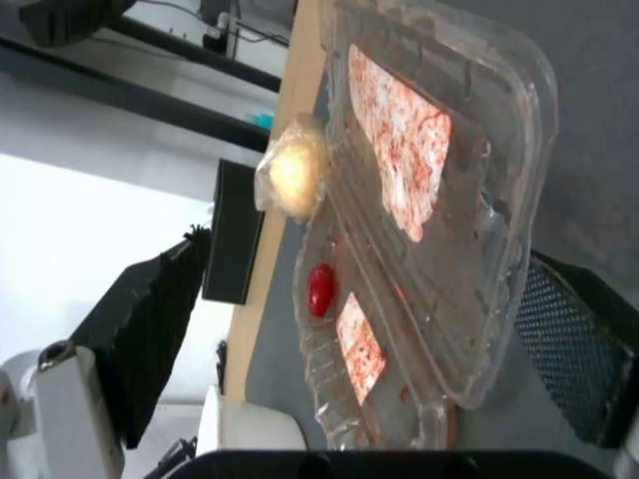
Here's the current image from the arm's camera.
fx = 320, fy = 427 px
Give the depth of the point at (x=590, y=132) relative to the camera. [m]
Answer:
0.125
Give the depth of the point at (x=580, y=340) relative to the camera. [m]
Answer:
0.079
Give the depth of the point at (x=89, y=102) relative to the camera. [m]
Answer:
0.805
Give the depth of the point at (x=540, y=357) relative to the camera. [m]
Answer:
0.095
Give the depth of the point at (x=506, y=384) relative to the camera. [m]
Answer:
0.145
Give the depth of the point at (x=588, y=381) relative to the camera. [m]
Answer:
0.077
